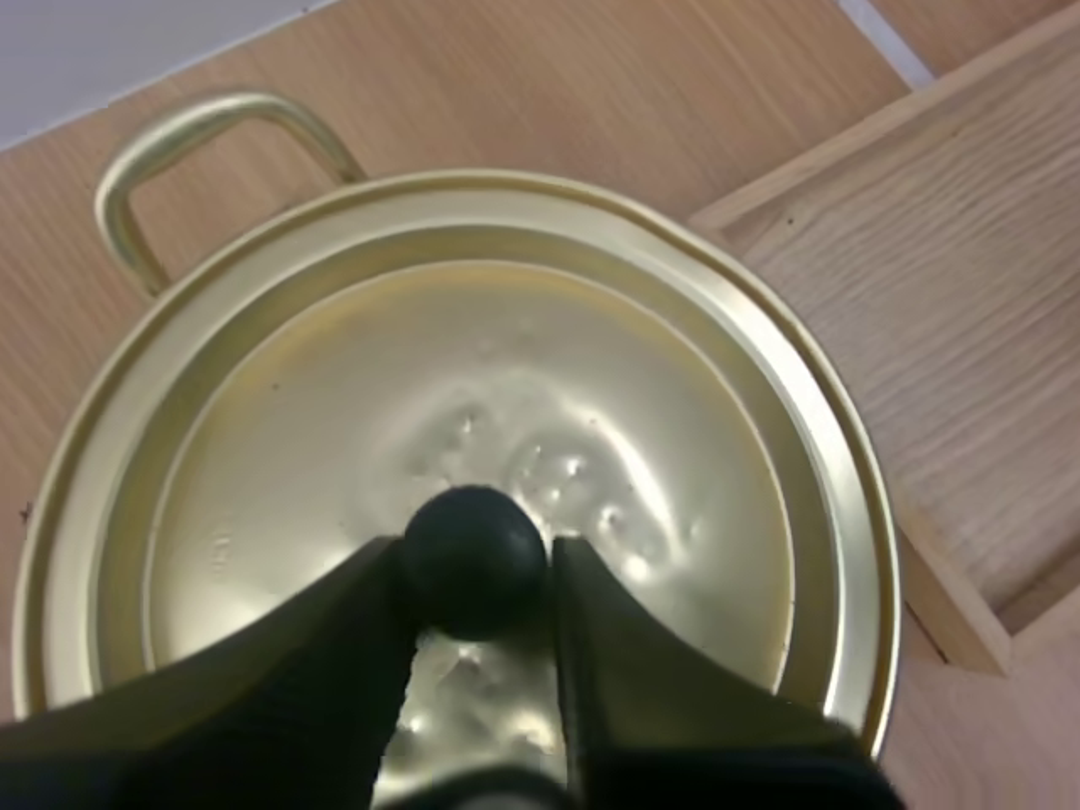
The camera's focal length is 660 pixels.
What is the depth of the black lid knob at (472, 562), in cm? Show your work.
Actual size ~ 2.5 cm
Endpoints: (410, 590), (538, 533)
Size in pixels = sqrt((538 - 410)**2 + (590 - 533)**2) = 140 px
Distance from the camera = focal length * actual size / size in pixels = 660 * 2.5 / 140 = 11.8 cm
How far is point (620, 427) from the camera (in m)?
0.137
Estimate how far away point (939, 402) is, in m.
0.213
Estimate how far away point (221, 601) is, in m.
0.128
